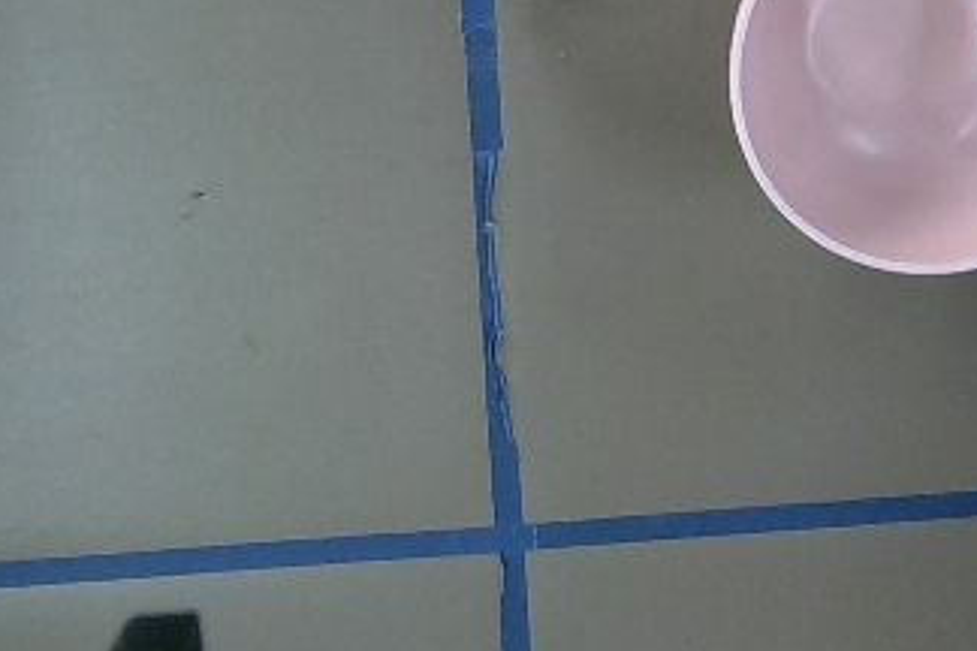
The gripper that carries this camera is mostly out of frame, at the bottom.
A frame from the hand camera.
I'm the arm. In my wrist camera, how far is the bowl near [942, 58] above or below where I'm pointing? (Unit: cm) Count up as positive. 5.2
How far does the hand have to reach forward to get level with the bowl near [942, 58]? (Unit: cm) 28.2
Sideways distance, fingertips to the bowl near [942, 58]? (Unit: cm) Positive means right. 11.7
